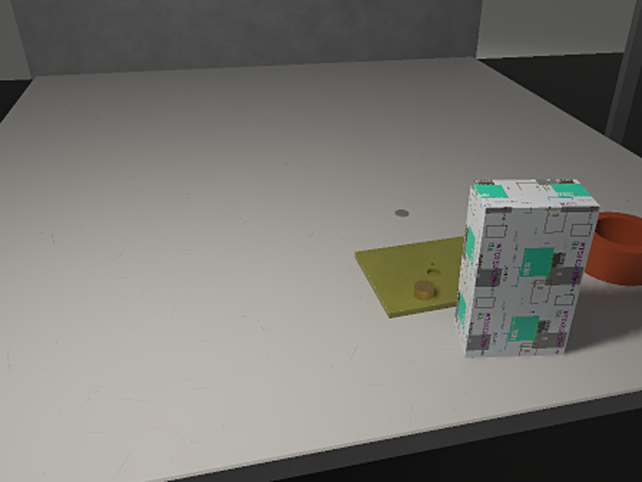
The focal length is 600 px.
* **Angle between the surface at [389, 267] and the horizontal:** 0 degrees
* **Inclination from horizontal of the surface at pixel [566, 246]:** 90 degrees
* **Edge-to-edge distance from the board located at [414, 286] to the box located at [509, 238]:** 2.8 centimeters
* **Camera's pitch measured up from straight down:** 60 degrees
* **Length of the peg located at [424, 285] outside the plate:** 1.2 centimeters
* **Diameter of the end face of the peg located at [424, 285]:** 2.5 centimeters
